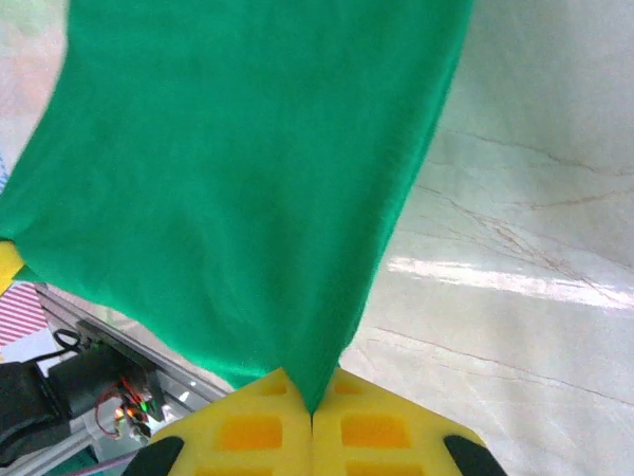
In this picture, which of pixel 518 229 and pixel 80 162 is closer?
pixel 518 229

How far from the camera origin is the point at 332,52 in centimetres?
14.7

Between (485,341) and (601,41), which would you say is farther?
(485,341)

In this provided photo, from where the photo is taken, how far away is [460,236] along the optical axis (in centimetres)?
14.8

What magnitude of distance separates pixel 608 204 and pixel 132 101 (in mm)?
223

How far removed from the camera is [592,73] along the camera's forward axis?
0.357ft

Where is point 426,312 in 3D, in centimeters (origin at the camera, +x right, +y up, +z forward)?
(4.4, -3.0, 16.8)

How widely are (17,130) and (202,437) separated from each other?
0.538 metres

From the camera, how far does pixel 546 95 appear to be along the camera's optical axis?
0.117 m

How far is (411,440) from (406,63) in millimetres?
109

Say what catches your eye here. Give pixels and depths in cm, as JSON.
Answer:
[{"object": "table", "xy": [501, 280], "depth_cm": 14.3}]

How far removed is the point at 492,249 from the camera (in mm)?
142

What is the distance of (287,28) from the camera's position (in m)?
0.156

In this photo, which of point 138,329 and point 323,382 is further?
point 138,329

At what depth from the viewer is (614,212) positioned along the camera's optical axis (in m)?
0.116

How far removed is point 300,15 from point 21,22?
0.341m

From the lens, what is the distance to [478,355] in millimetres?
158

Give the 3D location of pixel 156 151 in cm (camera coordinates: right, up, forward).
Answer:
(-8.4, 4.5, 21.4)
